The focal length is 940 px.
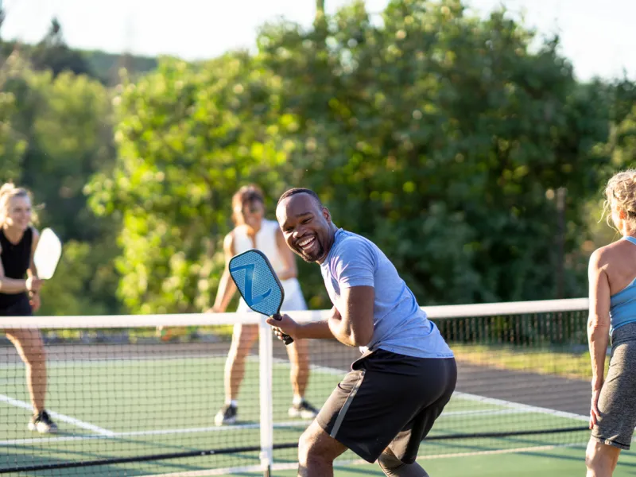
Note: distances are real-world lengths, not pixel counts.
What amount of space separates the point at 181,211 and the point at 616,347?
559 inches

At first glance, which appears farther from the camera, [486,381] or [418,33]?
[418,33]

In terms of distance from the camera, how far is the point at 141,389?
973 centimetres

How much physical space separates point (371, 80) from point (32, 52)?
3922cm

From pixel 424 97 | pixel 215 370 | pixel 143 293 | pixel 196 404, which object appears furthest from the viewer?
pixel 143 293

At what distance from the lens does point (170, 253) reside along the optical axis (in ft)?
61.6

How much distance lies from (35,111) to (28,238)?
42118 mm

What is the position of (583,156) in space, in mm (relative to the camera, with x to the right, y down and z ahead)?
(4714, -1459, 16656)

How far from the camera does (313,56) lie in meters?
16.9

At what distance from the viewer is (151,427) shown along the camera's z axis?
26.6 ft

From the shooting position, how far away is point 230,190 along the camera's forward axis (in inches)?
703

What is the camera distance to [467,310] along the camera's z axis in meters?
6.57

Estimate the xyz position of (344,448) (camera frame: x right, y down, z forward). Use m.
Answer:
(0.11, 0.91, 4.05)

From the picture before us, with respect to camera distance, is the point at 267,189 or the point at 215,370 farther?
the point at 267,189

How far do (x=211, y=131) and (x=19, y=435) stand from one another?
10.9 m

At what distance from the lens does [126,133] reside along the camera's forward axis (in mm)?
18391

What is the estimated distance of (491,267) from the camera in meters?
16.7

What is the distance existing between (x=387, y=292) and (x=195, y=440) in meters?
3.94

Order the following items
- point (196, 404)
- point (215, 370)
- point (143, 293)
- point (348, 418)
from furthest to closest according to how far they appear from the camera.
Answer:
point (143, 293), point (215, 370), point (196, 404), point (348, 418)

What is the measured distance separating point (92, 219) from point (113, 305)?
226 inches

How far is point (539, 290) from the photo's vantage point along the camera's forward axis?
1675 centimetres

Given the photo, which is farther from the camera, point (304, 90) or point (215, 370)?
point (304, 90)

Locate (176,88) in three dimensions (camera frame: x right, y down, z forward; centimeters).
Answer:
(-278, -293, 1839)
